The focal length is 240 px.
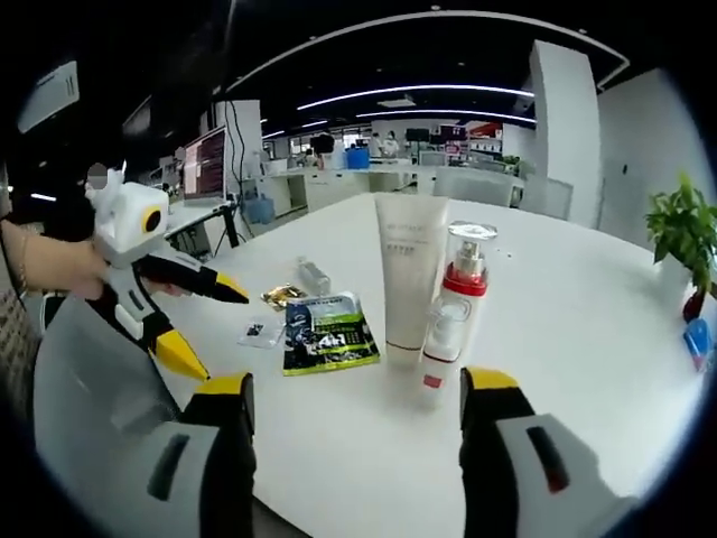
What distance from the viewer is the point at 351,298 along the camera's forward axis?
1.246 ft

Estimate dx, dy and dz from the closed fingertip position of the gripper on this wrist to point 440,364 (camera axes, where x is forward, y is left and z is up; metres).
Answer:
(0.034, -0.053, -0.018)

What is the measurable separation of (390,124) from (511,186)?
5.003 m

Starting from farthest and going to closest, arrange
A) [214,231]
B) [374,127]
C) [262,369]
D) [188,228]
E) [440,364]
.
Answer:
1. [374,127]
2. [214,231]
3. [188,228]
4. [262,369]
5. [440,364]

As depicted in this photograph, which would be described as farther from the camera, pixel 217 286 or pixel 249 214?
pixel 249 214

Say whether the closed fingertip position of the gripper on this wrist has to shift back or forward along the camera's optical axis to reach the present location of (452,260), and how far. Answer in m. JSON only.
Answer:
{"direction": "forward", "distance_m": 0.052}

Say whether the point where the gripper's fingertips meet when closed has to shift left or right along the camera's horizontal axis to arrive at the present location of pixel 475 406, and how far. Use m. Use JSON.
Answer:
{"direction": "right", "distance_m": 0.033}

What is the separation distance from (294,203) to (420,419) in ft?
13.773

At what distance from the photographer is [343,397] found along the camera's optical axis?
22.2 centimetres

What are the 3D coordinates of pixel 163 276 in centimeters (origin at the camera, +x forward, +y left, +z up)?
(18.2, 19.8, -0.8)

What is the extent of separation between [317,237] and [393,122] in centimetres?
554.0

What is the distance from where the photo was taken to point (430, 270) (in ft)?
0.633

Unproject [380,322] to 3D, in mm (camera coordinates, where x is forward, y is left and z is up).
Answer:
(327, -34, -76)

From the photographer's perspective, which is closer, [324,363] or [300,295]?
[324,363]

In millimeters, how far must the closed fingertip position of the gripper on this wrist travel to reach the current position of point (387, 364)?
144

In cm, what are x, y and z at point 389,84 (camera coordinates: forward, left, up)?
(372.7, -67.8, 378.1)

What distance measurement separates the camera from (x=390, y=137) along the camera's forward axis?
15.916 feet

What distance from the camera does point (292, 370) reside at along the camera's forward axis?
9.97 inches

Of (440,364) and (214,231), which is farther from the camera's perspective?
(214,231)

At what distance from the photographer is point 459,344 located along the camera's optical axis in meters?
0.156

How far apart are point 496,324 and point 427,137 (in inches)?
213.66

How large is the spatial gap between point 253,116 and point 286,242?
5045 millimetres

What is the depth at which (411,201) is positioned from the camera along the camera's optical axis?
17.7 centimetres

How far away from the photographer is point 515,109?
369.9cm

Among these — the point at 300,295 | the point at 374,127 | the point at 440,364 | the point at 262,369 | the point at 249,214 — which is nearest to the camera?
the point at 440,364

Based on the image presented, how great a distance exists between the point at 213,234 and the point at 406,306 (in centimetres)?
219.7

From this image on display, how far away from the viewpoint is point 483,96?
3.751m
